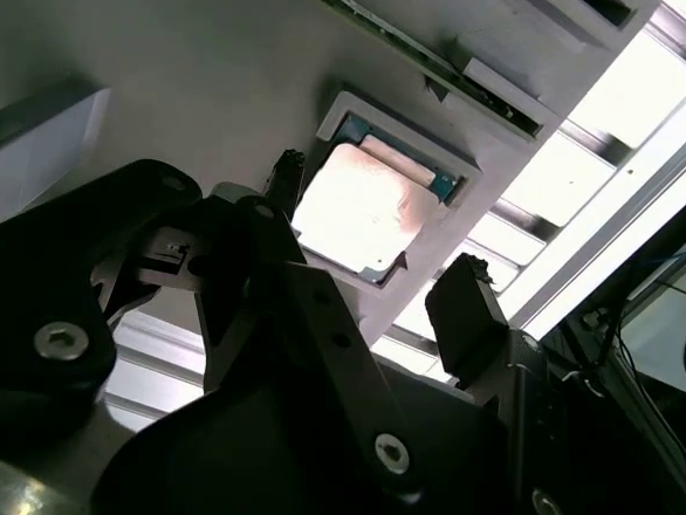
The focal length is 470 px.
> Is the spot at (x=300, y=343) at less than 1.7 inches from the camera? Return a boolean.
false
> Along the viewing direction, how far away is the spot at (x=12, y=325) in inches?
approx. 2.4 inches
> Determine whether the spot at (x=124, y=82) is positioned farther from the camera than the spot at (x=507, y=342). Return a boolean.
true
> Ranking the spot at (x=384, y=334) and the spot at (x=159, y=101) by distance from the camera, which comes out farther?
the spot at (x=384, y=334)
